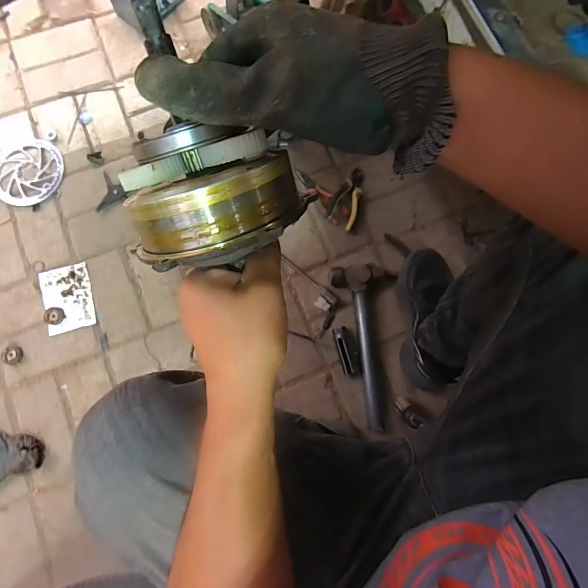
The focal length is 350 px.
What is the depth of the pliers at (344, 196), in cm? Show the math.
Opposite edges: (360, 168), (333, 221)
Actual size across the line of sight: about 12.5 cm
Size in the image = sqrt((360 - 333)^2 + (221 - 168)^2) = 59 px
Depth = focal length * actual size / size in the image = 350 * 12.5 / 59 = 74.2 cm
